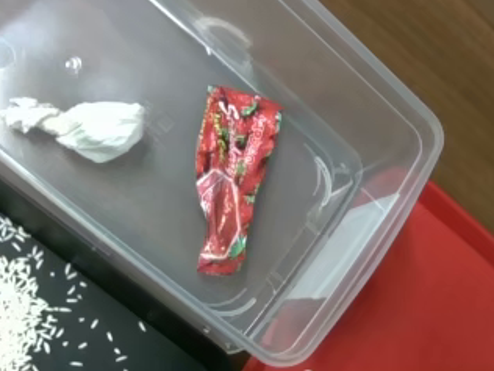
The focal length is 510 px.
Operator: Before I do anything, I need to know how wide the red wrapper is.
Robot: 0.042 meters.
